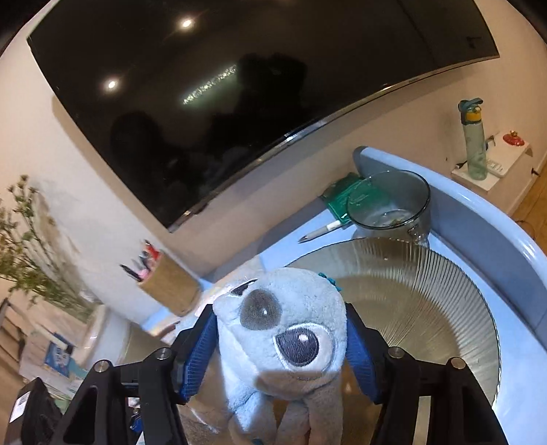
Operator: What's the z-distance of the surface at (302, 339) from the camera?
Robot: About 0.086 m.
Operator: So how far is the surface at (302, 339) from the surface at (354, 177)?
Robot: About 0.397 m.
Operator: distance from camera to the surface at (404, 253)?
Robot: About 0.204 m.
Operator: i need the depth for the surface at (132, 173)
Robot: About 0.276 m.
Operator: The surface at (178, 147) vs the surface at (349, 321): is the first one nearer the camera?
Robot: No.
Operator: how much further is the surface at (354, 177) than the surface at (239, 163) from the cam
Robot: About 0.121 m.
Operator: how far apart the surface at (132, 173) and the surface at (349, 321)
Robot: About 0.323 m.
